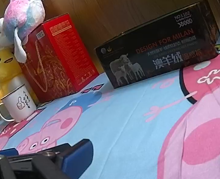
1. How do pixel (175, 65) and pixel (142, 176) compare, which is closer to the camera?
Pixel (142, 176)
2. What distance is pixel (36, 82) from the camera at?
65.1 centimetres
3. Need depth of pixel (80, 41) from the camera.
60.4 centimetres
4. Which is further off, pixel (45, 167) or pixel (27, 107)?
Pixel (27, 107)
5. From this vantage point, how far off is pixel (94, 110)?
37.2 centimetres
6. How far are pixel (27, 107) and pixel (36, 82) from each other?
7.9 centimetres
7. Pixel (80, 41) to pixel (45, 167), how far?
55.0 centimetres
